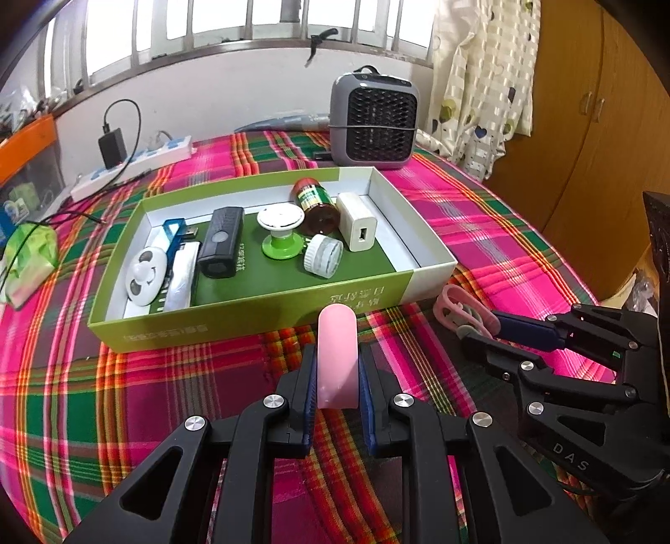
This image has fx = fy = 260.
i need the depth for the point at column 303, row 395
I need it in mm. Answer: 81 millimeters
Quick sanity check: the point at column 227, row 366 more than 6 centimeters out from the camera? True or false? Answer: true
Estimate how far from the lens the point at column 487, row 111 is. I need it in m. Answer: 0.628 meters
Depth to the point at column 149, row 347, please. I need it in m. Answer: 0.130 meters
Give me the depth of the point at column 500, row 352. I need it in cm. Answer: 11.6 centimeters
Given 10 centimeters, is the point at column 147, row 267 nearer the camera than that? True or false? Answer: false
